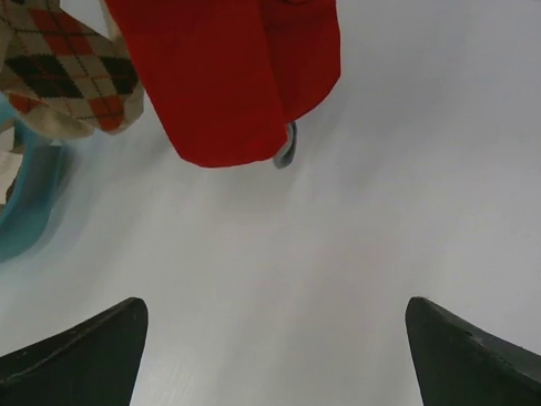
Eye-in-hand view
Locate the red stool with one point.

no red stool in view

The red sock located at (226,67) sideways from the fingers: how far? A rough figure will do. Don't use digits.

left: three centimetres

